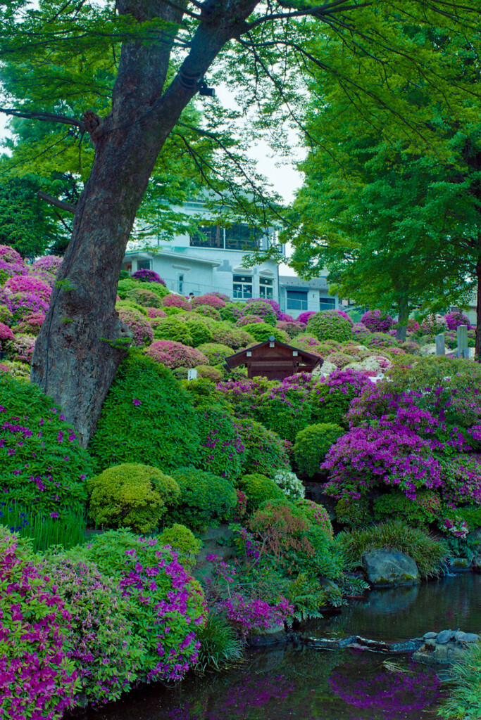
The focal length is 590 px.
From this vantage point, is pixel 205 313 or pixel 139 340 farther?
pixel 205 313

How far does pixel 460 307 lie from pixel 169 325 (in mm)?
9879

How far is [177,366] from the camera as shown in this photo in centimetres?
1841

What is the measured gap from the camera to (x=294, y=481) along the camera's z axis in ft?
31.6

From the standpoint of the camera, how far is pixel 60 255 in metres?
26.7

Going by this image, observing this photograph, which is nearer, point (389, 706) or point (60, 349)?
point (389, 706)

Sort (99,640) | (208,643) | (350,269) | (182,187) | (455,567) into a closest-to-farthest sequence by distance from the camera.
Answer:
(99,640) → (208,643) → (455,567) → (350,269) → (182,187)

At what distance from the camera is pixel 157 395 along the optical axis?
832 centimetres

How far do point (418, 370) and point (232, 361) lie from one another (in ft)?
27.1

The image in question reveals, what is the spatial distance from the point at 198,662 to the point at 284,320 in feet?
89.5

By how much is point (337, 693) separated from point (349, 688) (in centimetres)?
19

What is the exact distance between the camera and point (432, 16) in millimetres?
8367

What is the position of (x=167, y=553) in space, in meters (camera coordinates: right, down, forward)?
(-0.69, 1.84, 5.62)

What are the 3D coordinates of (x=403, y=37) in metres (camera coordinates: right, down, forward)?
(3.37, -6.70, 12.30)

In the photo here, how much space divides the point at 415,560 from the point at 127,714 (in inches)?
248

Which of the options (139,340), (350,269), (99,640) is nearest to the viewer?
(99,640)

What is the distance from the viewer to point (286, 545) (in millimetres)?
7621

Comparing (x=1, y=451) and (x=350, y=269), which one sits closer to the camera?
(x=1, y=451)

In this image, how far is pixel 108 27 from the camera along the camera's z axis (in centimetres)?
686

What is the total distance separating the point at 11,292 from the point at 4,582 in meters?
13.1

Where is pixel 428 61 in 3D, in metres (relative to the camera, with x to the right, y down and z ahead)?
(2.85, -4.54, 9.01)

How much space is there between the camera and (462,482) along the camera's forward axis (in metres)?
10.6

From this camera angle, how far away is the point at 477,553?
422 inches
